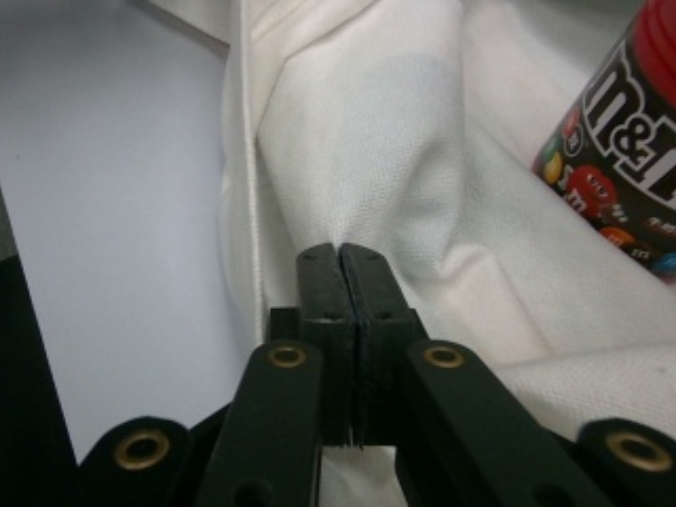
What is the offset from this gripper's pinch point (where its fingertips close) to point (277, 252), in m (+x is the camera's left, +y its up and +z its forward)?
(0.015, 0.007, 0.014)

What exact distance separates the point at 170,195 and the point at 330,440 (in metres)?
0.109

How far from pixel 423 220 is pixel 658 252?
7.2 cm

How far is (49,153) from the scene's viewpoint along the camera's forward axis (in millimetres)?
159

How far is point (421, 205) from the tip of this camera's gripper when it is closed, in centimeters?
2.8

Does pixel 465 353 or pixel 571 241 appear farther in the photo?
pixel 571 241

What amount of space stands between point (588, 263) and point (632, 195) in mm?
23

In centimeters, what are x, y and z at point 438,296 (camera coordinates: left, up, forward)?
(-2.4, -1.1, 11.6)

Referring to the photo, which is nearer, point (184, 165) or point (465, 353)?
point (465, 353)

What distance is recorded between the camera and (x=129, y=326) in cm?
13.4

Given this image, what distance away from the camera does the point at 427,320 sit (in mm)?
111

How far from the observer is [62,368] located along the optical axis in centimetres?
12.6

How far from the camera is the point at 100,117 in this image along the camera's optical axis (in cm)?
16.8

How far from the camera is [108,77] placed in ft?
0.584

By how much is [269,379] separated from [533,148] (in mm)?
146

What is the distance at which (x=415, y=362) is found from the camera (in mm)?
70

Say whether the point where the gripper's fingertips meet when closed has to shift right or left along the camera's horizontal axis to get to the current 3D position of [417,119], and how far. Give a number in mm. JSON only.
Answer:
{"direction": "right", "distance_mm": 20}

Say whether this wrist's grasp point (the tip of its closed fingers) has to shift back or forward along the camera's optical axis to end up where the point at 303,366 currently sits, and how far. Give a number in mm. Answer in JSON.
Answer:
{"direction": "back", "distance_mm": 44}

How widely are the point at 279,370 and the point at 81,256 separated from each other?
10.7cm

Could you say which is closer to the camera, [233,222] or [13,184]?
[233,222]

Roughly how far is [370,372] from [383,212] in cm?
3.9

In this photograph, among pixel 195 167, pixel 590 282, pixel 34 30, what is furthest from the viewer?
pixel 34 30

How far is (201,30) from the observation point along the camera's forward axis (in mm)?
194

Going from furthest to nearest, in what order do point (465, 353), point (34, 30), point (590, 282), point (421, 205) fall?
1. point (34, 30)
2. point (590, 282)
3. point (421, 205)
4. point (465, 353)

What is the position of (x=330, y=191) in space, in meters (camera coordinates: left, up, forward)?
(0.002, 0.014, 0.103)

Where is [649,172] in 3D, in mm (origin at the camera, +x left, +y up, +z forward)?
(-76, 20, 119)

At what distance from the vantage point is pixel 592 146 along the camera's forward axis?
13.2cm
